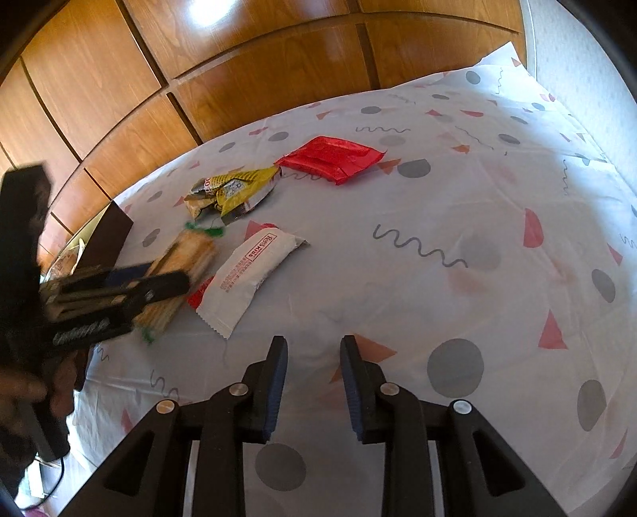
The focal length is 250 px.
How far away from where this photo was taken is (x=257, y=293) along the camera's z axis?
158 millimetres

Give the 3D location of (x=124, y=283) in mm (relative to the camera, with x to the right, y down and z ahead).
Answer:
(-155, 5, 158)

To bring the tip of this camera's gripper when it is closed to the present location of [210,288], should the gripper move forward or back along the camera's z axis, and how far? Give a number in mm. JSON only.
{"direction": "forward", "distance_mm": 26}

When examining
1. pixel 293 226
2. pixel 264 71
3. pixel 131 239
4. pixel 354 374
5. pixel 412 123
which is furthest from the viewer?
pixel 264 71

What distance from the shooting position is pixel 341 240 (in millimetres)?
163

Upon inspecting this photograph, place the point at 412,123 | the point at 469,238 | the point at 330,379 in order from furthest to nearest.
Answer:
1. the point at 412,123
2. the point at 469,238
3. the point at 330,379

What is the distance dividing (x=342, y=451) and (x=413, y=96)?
451mm

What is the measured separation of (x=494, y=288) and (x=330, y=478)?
0.438ft

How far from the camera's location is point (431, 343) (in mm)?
109

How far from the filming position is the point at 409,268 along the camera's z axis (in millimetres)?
137

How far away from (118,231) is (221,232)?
0.208 m

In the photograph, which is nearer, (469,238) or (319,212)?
(469,238)

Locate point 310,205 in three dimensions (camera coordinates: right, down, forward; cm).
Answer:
(-0.2, -5.9, 19.4)

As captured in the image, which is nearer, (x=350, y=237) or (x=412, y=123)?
(x=350, y=237)

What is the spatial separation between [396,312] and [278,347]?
0.210ft

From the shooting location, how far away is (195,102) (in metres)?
0.357

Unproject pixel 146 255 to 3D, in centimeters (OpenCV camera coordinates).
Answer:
(-19.3, -2.6, 23.6)

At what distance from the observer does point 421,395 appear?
0.318 feet

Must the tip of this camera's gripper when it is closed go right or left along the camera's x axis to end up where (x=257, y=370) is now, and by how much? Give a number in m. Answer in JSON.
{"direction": "left", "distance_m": 0.023}

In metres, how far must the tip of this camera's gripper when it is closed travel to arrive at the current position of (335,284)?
0.038

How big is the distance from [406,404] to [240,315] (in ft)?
0.377

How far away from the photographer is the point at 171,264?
0.168 metres

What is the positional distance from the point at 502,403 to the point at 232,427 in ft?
0.386

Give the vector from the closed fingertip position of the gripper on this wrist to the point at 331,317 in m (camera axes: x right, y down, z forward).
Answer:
(0.010, -0.014, 0.005)

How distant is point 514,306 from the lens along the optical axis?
4.03 inches

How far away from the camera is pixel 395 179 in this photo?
0.608 feet

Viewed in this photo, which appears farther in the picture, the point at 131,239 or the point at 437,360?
the point at 131,239
